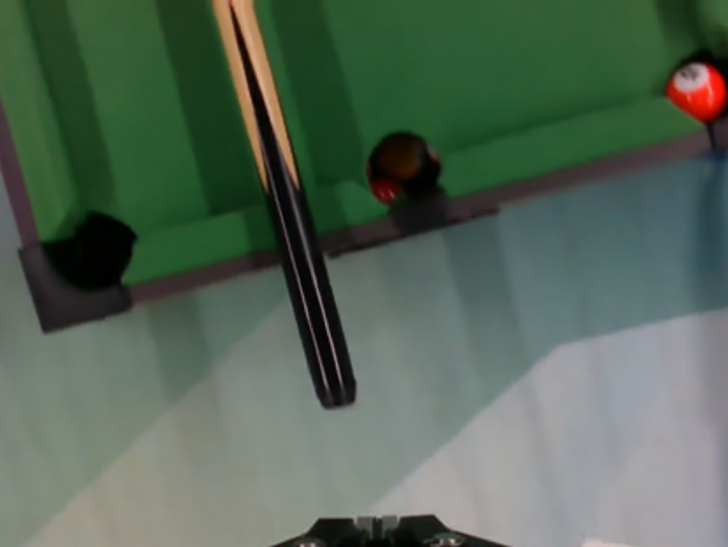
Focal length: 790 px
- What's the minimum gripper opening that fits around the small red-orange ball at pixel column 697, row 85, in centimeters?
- approximately 2.8 centimeters
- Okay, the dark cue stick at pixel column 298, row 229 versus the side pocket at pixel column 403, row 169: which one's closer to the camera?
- the dark cue stick
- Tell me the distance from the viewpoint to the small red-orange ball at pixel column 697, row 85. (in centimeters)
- approximately 36.2 centimeters
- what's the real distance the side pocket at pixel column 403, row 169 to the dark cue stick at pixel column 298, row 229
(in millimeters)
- approximately 87 millimeters
